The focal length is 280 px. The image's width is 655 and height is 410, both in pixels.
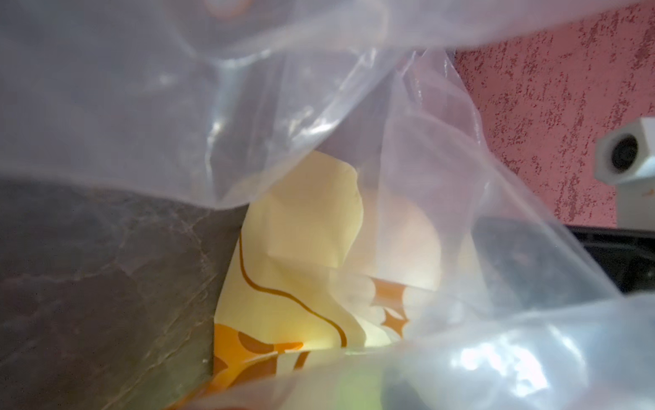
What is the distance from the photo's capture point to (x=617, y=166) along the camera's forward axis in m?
0.191

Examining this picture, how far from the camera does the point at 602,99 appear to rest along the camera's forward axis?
0.434 meters

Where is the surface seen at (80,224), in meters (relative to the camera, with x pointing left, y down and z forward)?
(0.065, 0.005, 0.070)

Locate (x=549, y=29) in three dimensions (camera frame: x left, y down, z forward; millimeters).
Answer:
(-321, -238, 448)

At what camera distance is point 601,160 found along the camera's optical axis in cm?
20.3

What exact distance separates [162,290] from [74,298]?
2.5 centimetres

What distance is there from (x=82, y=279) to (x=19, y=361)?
0.021 metres

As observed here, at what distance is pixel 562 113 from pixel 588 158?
73 mm

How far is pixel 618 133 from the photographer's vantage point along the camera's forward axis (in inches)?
7.61

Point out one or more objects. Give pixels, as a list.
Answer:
- pear (357, 395)

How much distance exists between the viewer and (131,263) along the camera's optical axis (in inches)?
3.28

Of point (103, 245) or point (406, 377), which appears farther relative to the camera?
point (406, 377)

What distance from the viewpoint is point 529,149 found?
0.478 meters

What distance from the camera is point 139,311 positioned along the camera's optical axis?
3.44 inches

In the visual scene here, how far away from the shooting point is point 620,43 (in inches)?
16.64

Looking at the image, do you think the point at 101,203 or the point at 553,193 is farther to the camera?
the point at 553,193

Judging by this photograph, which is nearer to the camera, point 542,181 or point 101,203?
point 101,203
